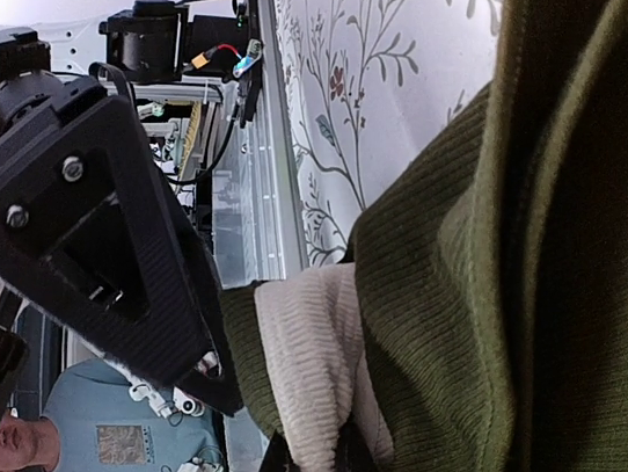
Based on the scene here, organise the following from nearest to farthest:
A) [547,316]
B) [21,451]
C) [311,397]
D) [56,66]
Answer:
[547,316]
[311,397]
[56,66]
[21,451]

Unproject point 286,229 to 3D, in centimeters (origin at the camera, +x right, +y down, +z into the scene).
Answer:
(-1.7, -0.4, 24.8)

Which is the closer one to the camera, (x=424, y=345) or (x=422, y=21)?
(x=424, y=345)

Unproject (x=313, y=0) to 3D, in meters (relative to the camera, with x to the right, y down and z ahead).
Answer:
(0.000, -0.133, 0.196)

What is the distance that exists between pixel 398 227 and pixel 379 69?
0.068m

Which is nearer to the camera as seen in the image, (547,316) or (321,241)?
(547,316)

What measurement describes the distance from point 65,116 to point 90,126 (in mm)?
14

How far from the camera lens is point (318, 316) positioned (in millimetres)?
89

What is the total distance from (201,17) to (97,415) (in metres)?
1.038

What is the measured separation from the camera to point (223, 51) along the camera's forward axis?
36.3 cm

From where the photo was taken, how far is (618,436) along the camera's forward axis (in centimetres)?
4.2

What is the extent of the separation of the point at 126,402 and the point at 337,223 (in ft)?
3.456

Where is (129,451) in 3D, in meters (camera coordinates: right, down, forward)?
(-0.506, 0.590, 0.891)

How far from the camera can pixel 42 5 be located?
0.461 metres

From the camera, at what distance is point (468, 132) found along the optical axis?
69mm

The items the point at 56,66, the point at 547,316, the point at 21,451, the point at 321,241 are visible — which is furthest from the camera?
the point at 21,451

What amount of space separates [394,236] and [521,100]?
0.040 m

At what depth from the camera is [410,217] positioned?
0.264ft

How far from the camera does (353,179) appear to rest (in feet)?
0.471

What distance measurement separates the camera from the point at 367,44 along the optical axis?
13.2 centimetres

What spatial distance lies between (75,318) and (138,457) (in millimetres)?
1086

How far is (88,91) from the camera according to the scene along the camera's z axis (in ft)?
0.321
